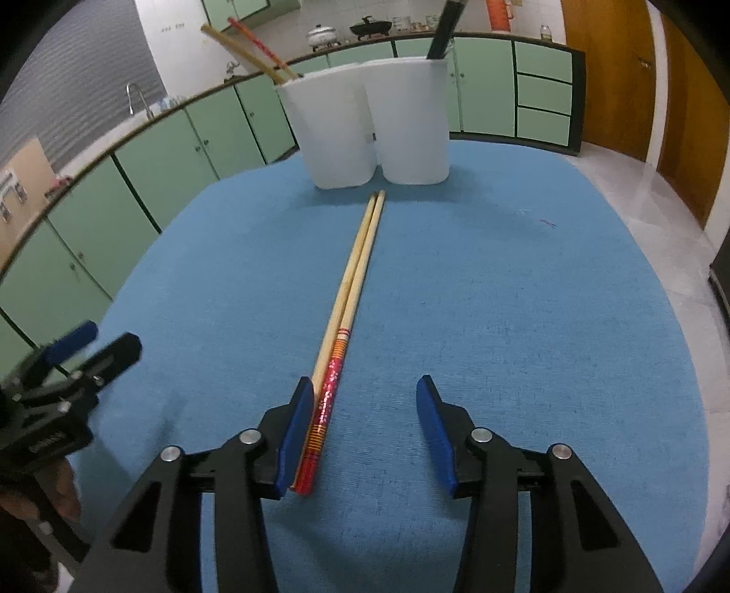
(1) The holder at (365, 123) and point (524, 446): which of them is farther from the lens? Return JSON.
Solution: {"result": "holder at (365, 123)"}
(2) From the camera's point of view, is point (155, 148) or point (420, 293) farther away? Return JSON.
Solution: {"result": "point (155, 148)"}
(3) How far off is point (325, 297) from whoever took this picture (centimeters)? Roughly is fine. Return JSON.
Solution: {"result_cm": 17}
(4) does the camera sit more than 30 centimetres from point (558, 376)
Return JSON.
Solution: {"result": false}
